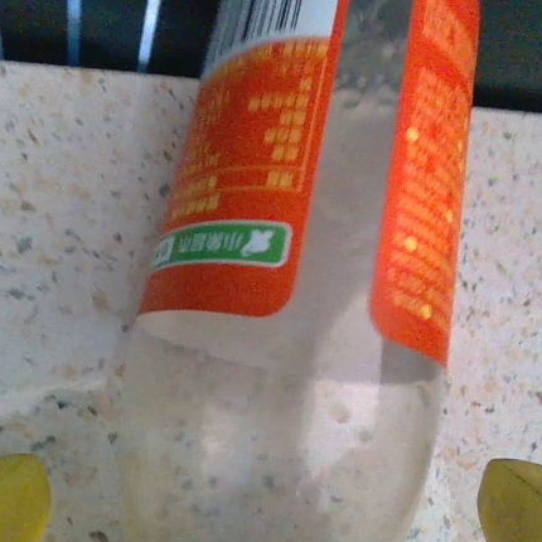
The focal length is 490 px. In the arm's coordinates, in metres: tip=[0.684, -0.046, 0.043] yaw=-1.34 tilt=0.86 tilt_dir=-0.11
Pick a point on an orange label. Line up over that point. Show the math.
Orange label: at (416, 259)
Where the gripper would land: (262, 482)
Gap right in the image ≈ 0.014 m
Gap up in the image ≈ 0.035 m
Image right, in the arm's axes = (cos(yaw), sin(yaw)) = (cos(-1.34), sin(-1.34)) = (0.229, -0.973)
Image up, in the arm's axes = (-sin(yaw), cos(yaw)) = (0.973, 0.229)
Move = gap right × image right + gap up × image up = 0.014 × (0.229, -0.973) + 0.035 × (0.973, 0.229) = (0.037, -0.006) m
Goal = tip + move = (0.684, -0.046) + (0.037, -0.006) = (0.721, -0.052) m
Length of the move = √(0.037² + (-0.006)²) = 0.037 m
Lined up before the move (within 0.02 m)? 0.037 ≥ 0.02, so no
